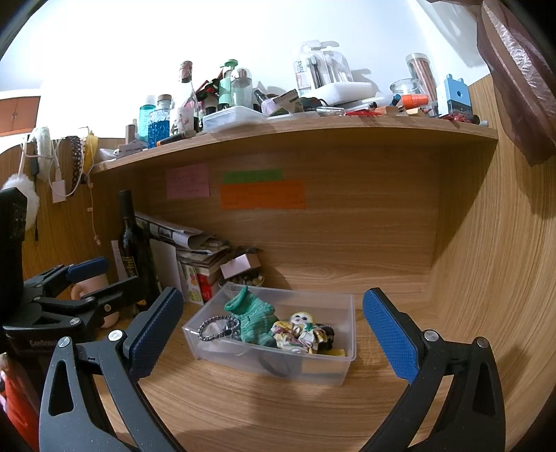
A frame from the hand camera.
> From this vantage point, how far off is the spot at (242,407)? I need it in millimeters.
It's about 221 millimeters away.
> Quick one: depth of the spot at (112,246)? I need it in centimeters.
Looks like 42.7 centimeters.
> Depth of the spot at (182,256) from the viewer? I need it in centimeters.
I'd say 43.9 centimeters.
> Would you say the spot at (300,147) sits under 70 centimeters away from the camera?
yep
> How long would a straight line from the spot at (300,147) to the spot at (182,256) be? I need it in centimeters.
Estimated: 33.9 centimeters.
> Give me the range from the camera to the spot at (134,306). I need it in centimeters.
Roughly 43.4 centimeters from the viewpoint.
